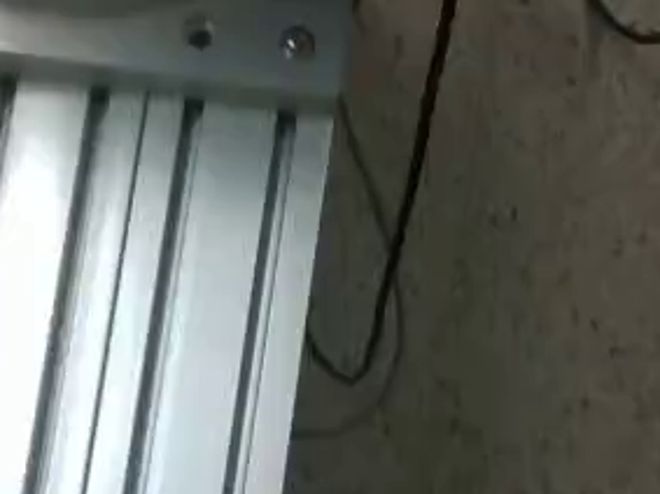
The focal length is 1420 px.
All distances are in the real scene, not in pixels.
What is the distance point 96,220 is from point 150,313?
35 mm

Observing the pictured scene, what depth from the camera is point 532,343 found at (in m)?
1.251

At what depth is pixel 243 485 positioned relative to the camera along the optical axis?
1.390 feet

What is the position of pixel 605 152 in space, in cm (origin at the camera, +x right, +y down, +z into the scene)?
(23.9, -8.2, 129.8)

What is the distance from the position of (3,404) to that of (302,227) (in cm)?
10.7

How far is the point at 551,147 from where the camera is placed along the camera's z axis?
129.6cm

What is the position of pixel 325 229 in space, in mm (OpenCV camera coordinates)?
(-4, -15, 1266)

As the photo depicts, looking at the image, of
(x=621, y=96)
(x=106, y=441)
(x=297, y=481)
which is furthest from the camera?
(x=621, y=96)

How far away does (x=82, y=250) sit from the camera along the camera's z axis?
1.452 ft

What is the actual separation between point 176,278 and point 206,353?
0.026 meters

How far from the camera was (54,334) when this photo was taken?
0.435m

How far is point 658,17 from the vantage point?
1.335 metres

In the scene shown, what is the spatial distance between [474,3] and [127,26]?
92.6cm

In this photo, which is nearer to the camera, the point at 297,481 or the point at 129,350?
the point at 129,350

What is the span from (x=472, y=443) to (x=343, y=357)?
13.1 cm

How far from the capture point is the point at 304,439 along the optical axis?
1.222 m

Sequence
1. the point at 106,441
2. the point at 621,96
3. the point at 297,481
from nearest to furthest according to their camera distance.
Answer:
the point at 106,441 < the point at 297,481 < the point at 621,96

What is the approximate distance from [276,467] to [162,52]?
131 millimetres

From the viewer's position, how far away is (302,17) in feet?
1.442

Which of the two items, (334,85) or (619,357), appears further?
(619,357)

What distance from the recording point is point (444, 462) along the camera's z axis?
122.2 cm

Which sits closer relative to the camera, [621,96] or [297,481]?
[297,481]

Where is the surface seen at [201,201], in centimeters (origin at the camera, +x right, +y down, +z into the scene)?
(-4.0, -1.4, 44.4)
